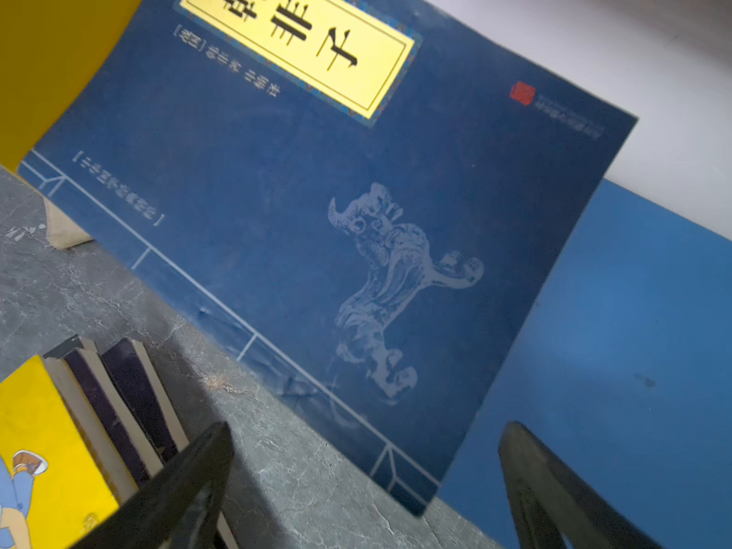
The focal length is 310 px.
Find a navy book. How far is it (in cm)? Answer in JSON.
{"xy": [333, 170], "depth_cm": 10.8}
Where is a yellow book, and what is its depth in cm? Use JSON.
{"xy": [16, 488], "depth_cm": 18.6}
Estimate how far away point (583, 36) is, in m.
0.270
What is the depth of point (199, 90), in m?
0.120
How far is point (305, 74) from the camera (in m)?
0.117
